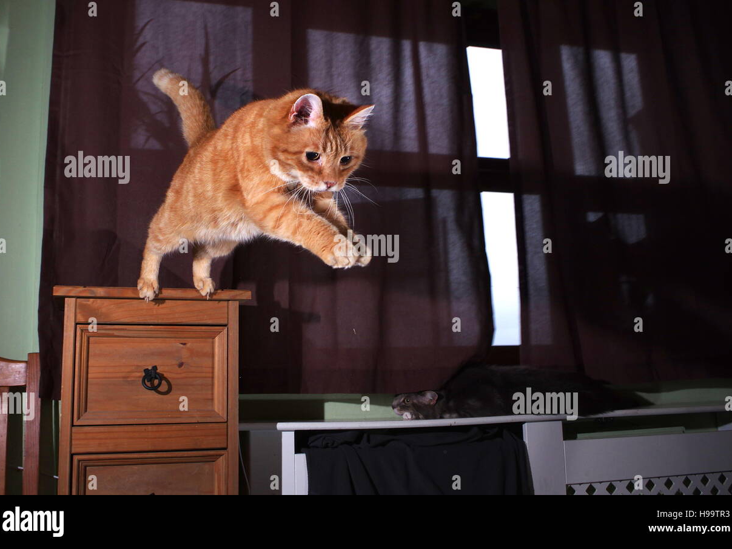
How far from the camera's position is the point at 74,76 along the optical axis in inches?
69.5

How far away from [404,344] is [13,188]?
4.24 feet

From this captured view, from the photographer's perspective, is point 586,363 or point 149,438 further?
point 586,363

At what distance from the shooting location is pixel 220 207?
162 centimetres

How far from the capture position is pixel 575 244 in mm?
2127

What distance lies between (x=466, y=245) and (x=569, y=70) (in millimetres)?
810

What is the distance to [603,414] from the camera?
189cm

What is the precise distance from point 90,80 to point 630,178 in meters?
1.90

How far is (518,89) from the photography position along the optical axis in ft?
6.98

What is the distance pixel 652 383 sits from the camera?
2.22m

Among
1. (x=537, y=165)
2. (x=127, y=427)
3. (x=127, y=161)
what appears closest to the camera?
(x=127, y=427)

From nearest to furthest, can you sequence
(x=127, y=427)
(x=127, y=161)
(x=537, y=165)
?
1. (x=127, y=427)
2. (x=127, y=161)
3. (x=537, y=165)

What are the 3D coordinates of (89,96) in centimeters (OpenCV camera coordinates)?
(-83, -54, 177)

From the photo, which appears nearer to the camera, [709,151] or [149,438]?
[149,438]

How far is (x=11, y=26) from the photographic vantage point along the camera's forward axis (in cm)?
183

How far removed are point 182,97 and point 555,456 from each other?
5.23ft

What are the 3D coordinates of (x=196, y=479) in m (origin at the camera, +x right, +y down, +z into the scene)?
(-0.39, 0.46, 1.34)

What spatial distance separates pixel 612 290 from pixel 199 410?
152cm

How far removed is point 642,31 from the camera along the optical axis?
7.58ft

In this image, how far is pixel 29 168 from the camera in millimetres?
1790

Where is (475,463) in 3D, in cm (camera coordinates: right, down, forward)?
(32, 55, 173)

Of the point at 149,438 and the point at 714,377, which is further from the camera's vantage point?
the point at 714,377

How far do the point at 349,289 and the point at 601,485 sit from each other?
3.40 feet
